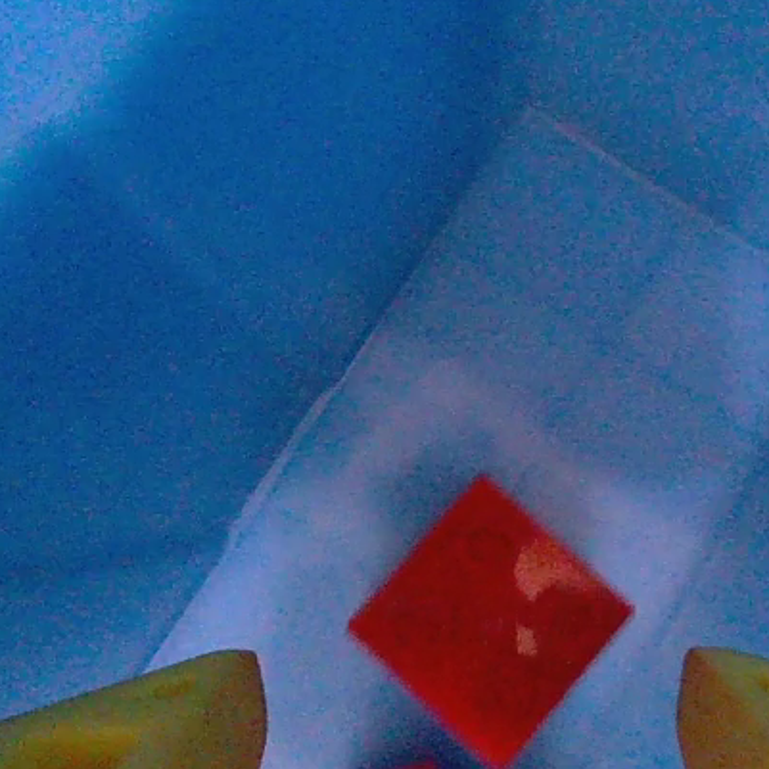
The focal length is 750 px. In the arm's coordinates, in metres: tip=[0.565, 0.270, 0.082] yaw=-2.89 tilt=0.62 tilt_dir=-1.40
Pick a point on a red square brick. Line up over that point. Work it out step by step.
Red square brick: at (491, 616)
Spot straight below the gripper: (462, 660)
Gap right in the picture ~ 0.004 m
Gap up in the picture ~ 0.006 m
Picture right, in the arm's axes = (cos(yaw), sin(yaw)) = (cos(-2.89), sin(-2.89)) = (-0.969, -0.249)
Picture up, in the arm's axes = (-sin(yaw), cos(yaw)) = (0.249, -0.969)
Move = gap right * picture right + gap up * picture up = 0.004 * (-0.969, -0.249) + 0.006 * (0.249, -0.969) = (-0.002, -0.007) m
New position = tip + move = (0.565, 0.270) + (-0.002, -0.007) = (0.563, 0.263) m
Length of the move = sqrt((-0.002)**2 + (-0.007)**2) = 0.007 m
Lined up to begin with (within 0.02 m)? 0.007 < 0.02, so yes
